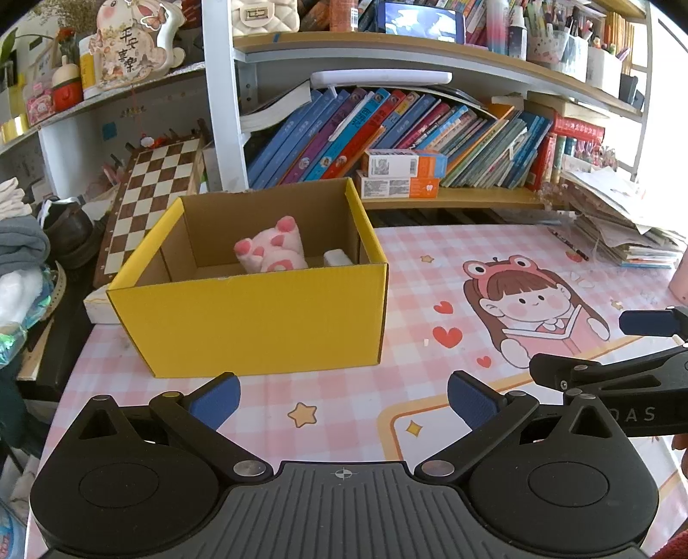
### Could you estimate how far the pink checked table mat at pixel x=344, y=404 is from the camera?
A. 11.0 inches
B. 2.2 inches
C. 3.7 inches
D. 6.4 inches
A. 11.0 inches

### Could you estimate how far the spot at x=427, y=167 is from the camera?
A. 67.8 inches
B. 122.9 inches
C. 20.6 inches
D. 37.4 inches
C. 20.6 inches

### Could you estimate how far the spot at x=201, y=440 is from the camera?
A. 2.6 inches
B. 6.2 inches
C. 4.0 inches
A. 2.6 inches

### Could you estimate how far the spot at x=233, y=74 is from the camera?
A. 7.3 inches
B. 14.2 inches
B. 14.2 inches

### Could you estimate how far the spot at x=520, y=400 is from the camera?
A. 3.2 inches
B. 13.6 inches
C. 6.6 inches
A. 3.2 inches

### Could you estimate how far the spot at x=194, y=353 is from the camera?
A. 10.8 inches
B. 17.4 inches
A. 10.8 inches

